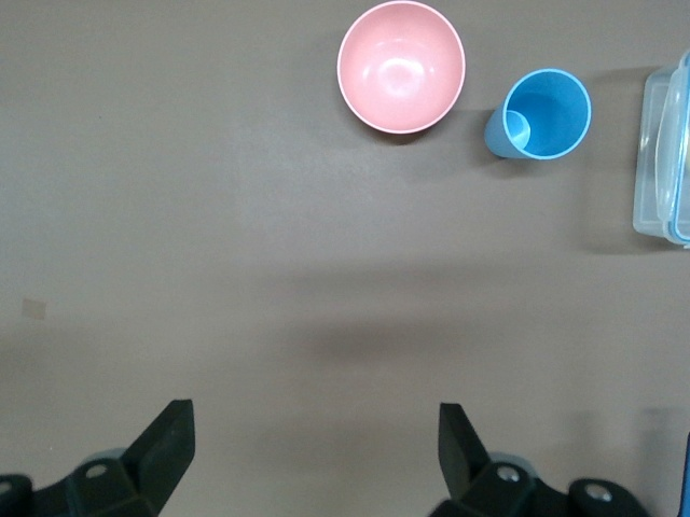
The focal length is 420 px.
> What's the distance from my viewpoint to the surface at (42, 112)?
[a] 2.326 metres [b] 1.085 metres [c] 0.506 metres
c
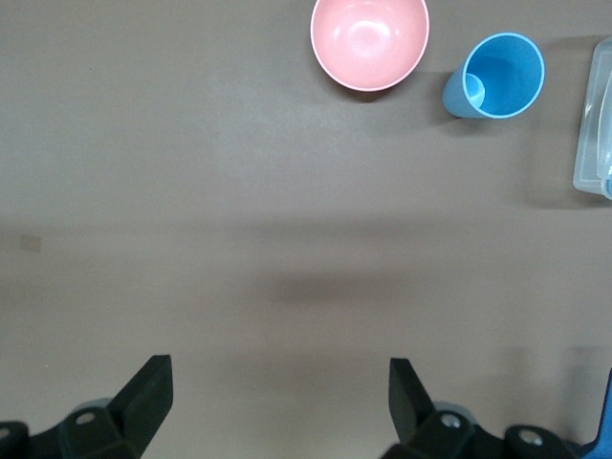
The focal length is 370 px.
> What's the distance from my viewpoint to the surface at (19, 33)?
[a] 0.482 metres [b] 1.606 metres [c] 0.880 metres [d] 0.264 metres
a
